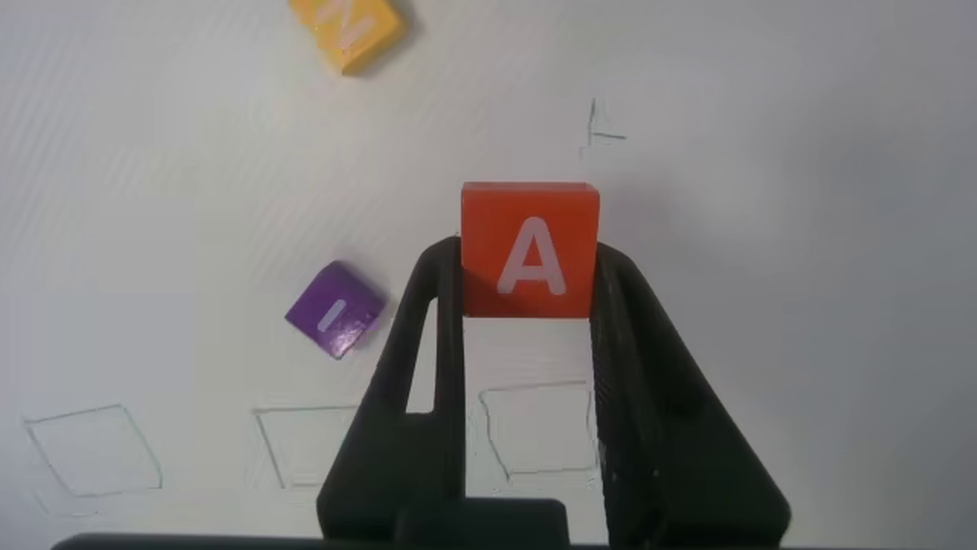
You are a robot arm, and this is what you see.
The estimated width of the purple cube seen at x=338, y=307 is 1.1 inches.
